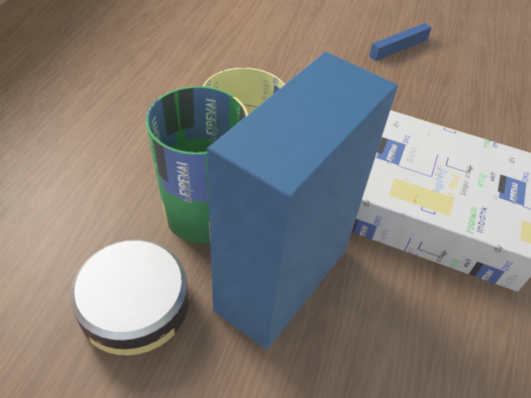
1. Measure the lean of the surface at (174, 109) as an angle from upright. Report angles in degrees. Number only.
2
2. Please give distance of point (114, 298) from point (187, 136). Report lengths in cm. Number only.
15.1
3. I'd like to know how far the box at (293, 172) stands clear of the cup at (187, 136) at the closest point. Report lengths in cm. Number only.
3.4
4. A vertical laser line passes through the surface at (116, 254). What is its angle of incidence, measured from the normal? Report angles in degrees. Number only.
0
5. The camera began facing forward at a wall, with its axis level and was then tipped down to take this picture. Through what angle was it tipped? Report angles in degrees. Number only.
50
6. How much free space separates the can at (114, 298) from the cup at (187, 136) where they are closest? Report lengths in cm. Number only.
3.0
